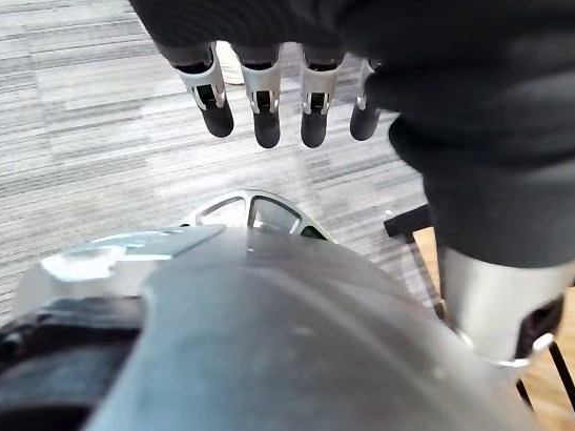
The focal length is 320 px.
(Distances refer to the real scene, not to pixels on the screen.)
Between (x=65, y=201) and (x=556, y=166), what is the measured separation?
0.615m

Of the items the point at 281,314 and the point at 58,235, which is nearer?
the point at 281,314

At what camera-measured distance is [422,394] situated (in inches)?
2.74

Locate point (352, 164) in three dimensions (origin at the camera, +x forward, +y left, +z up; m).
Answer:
(0.654, -0.136, 0.106)

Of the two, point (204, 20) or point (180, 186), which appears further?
point (180, 186)

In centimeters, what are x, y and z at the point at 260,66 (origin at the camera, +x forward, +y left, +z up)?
(14.5, 1.2, 6.8)

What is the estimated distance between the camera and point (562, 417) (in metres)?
0.385

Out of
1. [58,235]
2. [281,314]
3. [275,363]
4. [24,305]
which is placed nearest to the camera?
[275,363]

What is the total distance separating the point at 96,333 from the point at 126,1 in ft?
2.556

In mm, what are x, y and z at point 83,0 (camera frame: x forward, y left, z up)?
(622, 390, 412)

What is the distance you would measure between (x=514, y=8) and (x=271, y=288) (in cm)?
8.0

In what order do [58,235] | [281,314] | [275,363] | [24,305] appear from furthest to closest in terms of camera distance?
[58,235] > [24,305] > [281,314] > [275,363]

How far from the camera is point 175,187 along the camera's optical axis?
0.562 metres

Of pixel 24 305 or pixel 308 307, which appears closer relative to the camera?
pixel 308 307

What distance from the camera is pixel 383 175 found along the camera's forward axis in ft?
2.171

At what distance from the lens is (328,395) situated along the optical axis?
0.195ft

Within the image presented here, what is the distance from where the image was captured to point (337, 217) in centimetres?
61.6

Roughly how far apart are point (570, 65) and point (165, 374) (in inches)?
3.25

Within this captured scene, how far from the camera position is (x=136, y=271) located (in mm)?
109

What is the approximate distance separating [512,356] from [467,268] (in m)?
0.036

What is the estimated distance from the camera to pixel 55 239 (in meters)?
0.501

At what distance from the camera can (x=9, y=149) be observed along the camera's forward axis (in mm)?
524

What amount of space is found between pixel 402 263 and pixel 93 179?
57.5 centimetres
